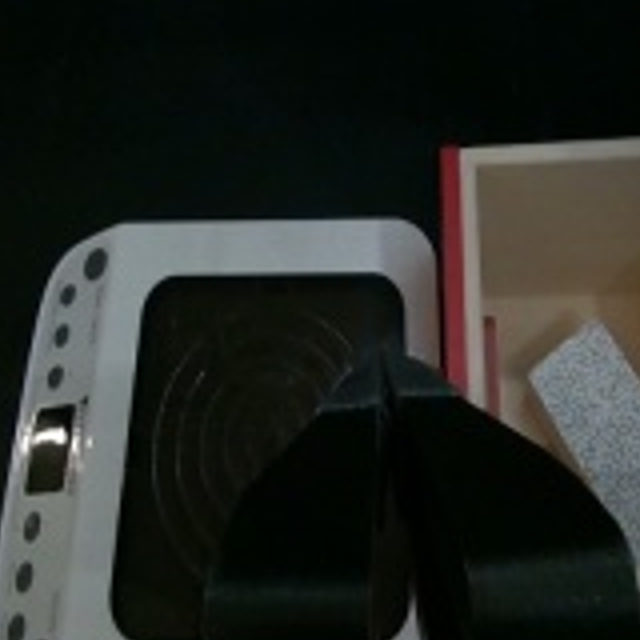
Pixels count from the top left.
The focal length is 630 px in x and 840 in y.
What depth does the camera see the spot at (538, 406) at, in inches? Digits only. 10.3
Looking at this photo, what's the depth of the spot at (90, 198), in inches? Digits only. 12.9
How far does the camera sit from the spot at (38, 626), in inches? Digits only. 9.8
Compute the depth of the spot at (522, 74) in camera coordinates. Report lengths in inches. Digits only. 13.0
